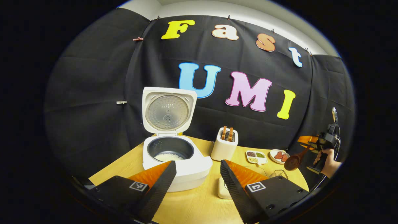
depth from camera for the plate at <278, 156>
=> Approximately 0.535 metres
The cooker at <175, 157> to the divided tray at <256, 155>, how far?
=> Approximately 0.535 metres
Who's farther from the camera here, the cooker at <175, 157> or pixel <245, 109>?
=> Pixel <245, 109>
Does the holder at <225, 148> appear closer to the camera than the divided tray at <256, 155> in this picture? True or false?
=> True
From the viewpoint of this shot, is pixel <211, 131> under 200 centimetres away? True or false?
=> True
